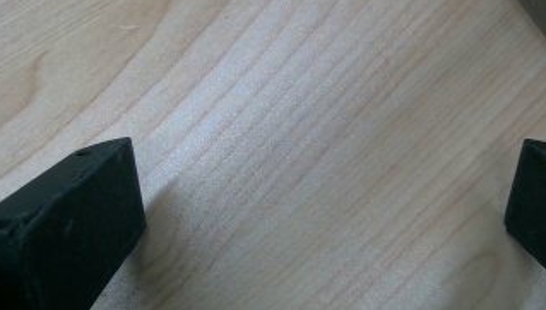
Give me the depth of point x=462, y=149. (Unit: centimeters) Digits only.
10.1
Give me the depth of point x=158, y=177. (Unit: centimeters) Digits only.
10.3
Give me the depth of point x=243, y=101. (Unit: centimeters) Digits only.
11.1
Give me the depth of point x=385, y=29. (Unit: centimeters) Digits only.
11.9
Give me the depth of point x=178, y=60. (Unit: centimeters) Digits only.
11.8
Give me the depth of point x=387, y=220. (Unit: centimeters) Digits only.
9.5
